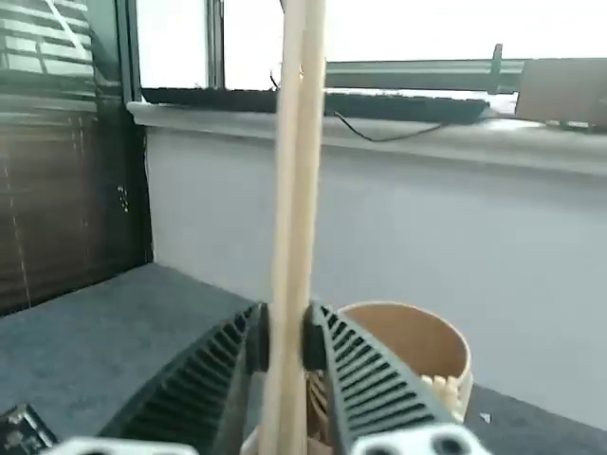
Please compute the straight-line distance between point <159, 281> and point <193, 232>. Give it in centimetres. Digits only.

9.3

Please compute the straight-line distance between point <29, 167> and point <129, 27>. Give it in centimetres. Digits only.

25.0

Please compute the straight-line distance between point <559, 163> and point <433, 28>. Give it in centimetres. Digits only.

36.9

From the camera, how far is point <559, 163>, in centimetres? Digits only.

33.5

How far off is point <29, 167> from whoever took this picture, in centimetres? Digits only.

57.8

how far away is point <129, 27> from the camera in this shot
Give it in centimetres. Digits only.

64.1

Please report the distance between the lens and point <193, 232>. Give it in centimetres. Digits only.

68.8

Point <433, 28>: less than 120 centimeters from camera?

yes

